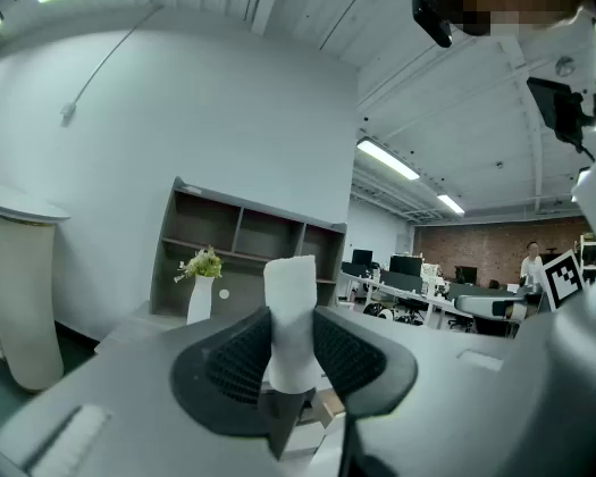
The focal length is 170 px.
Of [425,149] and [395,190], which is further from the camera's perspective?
[395,190]

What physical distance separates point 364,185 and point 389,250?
2.298 meters

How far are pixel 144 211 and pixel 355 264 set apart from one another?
3.759m

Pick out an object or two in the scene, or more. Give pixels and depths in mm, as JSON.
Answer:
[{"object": "small white foam-like block", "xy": [292, 282], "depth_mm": 105}]

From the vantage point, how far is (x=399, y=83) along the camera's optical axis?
118.4 centimetres

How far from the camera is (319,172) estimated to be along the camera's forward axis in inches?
39.21

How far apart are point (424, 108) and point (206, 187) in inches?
93.41

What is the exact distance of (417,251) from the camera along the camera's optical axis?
4.923m

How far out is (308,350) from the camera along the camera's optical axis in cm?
10.4

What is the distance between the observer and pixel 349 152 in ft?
3.574

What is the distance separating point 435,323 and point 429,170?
307.8cm

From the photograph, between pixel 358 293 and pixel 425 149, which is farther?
pixel 358 293

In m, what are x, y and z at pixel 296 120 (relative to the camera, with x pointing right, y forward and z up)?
(-0.002, 0.924, 0.738)

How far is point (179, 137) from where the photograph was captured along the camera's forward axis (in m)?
0.674

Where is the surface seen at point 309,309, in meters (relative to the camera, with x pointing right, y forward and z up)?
(0.007, 0.106, -0.046)

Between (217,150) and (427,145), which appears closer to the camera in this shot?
(217,150)

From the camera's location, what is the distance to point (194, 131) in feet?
2.298

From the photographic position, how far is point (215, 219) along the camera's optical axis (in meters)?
0.756
